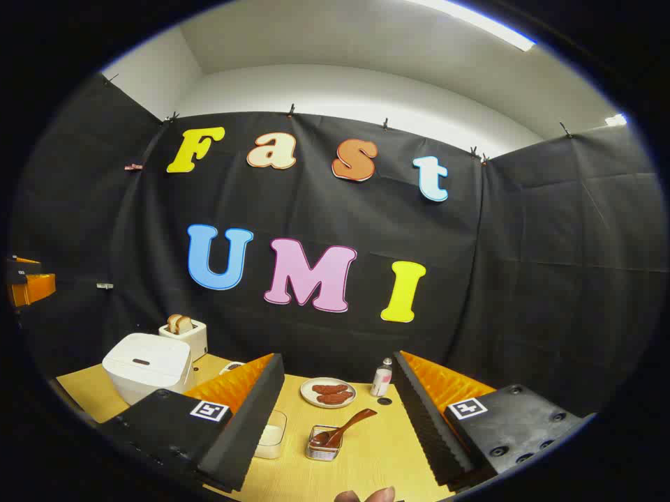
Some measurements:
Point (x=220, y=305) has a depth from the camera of 87.6cm.
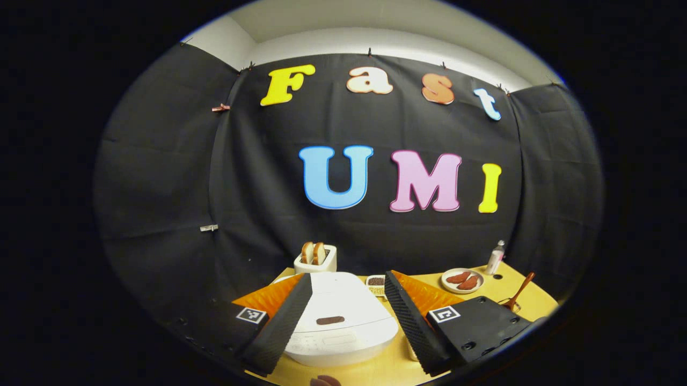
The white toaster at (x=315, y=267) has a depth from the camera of 51.2cm.
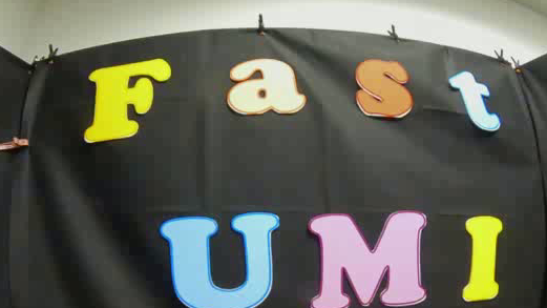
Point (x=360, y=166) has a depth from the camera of 98.3cm.
